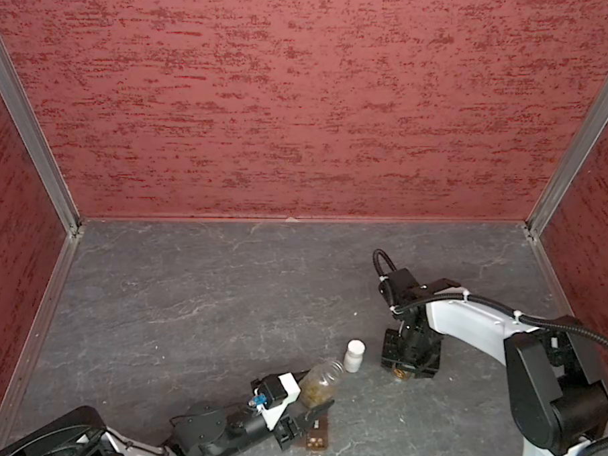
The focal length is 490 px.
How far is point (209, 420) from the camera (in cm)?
63.7
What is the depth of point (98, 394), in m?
0.948
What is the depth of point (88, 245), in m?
1.199
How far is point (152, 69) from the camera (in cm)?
94.6
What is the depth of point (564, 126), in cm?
104.6
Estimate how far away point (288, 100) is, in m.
0.997
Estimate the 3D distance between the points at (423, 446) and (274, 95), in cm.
73.7
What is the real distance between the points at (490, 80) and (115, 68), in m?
0.743
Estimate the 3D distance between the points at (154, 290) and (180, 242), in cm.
14.9
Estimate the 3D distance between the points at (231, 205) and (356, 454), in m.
0.672
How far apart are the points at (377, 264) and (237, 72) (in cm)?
46.6
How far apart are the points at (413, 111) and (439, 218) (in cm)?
35.1
